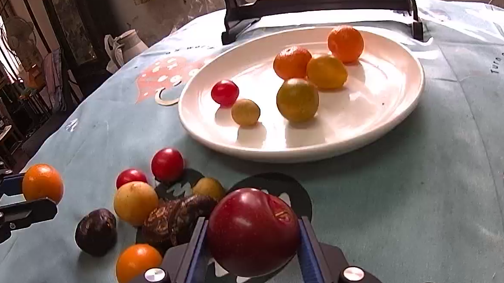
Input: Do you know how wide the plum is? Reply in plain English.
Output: Something like 3.8cm.
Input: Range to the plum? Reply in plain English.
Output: Estimated at 9.7cm.
